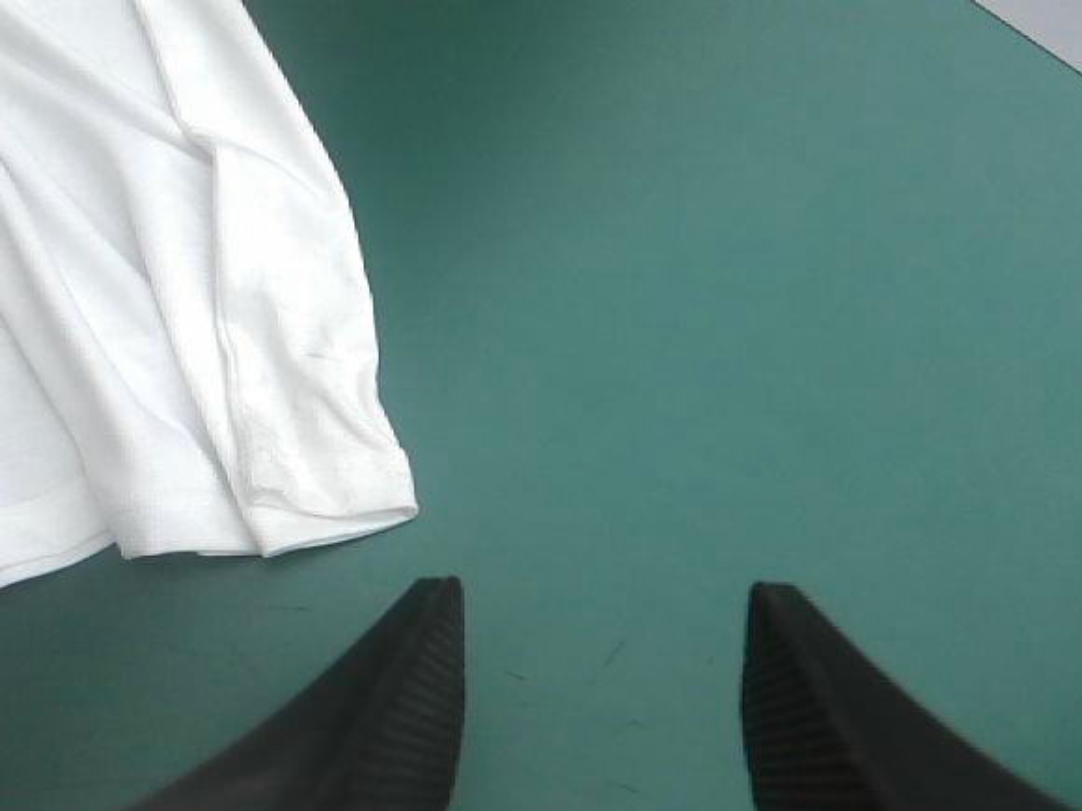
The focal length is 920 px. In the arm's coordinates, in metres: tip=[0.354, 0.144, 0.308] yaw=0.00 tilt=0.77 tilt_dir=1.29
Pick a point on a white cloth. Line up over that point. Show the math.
White cloth: at (193, 409)
Where the gripper would land: (426, 718)
Offset right in the image ≈ -0.091 m
Offset up in the image ≈ 0.101 m
Image right, in the arm's axes = (cos(yaw), sin(yaw)) = (cos(0.00), sin(0.00)) = (1.000, 0.000)
Image up, in the arm's axes = (-sin(yaw), cos(yaw)) = (0.000, 1.000)
Move = offset right * image right + offset up * image up = -0.091 * (1.000, 0.000) + 0.101 * (0.000, 1.000) = (-0.091, 0.101) m
New position = tip + move = (0.354, 0.144) + (-0.091, 0.101) = (0.263, 0.245) m
Length of the move = sqrt((-0.091)^2 + 0.101^2) = 0.136 m
Lined up already (within 0.02 m)? 0.136 >= 0.02, so no
